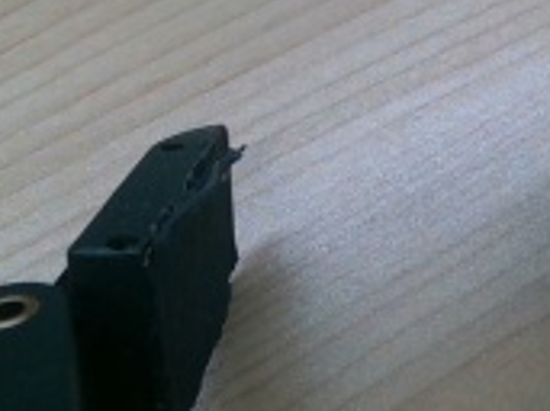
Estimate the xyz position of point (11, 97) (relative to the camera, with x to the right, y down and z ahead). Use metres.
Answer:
(-0.049, -0.020, 0.134)

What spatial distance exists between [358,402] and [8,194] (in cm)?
6.9

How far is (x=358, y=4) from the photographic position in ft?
0.43

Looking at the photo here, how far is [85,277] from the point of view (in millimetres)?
70

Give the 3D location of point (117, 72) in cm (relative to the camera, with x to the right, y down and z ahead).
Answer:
(-2.9, -2.5, 13.3)

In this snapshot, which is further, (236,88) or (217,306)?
(236,88)

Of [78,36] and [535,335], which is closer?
[535,335]

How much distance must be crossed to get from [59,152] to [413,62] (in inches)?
2.58

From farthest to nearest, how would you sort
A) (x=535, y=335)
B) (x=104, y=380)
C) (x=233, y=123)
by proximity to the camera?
1. (x=233, y=123)
2. (x=535, y=335)
3. (x=104, y=380)

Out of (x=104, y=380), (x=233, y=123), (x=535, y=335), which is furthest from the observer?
(x=233, y=123)

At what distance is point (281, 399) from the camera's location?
103 mm

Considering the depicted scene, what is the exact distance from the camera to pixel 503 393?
0.10m

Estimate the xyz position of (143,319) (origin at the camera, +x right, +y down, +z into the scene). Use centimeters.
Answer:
(-1.3, 1.1, 7.1)

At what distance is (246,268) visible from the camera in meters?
0.11

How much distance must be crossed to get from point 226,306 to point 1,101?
6.3cm

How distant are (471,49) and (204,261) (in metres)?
0.07

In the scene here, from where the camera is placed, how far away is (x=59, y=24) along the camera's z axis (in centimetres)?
14.1

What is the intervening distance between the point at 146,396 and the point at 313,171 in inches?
2.13

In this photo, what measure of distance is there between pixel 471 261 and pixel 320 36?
0.170 feet

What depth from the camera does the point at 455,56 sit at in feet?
0.41

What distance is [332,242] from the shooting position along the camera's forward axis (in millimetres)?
112

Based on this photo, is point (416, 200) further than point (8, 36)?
No

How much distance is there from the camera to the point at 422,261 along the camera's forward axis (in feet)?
0.36
